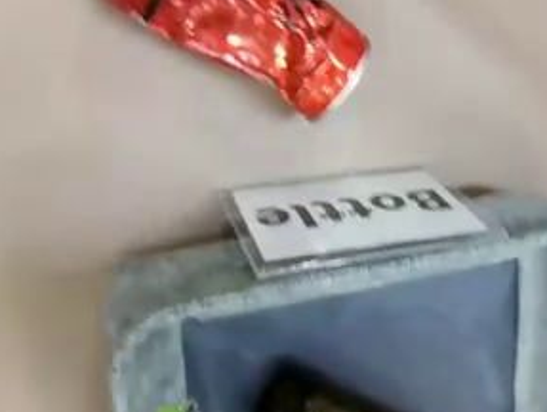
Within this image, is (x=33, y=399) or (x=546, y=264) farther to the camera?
(x=546, y=264)

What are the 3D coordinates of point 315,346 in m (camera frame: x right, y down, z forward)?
(0.023, 0.077, 0.375)

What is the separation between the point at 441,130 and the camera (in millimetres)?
386

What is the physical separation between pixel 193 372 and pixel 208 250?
7.4 cm

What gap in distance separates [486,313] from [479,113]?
0.121 meters

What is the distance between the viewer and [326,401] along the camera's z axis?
0.337 m

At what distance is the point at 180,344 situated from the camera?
34.6 centimetres

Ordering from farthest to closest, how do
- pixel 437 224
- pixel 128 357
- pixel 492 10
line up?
pixel 492 10, pixel 437 224, pixel 128 357

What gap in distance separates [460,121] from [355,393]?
0.168 m

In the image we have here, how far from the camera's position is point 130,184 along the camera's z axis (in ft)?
1.125

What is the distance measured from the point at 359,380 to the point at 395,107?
15.6 cm

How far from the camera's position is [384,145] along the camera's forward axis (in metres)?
0.378

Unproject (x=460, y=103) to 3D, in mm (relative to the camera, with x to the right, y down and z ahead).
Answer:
(108, -59, 388)

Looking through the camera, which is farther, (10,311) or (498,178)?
(498,178)

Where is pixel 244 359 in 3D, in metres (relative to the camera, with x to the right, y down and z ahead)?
(-0.015, 0.082, 0.365)

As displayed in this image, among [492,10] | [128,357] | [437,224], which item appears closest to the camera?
[128,357]

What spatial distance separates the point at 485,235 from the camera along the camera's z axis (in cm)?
31.9

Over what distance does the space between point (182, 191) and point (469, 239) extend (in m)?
0.145

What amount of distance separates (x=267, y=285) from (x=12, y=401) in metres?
0.164

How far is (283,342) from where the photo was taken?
1.213 ft

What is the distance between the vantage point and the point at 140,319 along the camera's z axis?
27.0 cm

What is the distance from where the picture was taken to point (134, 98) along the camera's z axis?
33.9 cm

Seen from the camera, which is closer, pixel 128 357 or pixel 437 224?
pixel 128 357
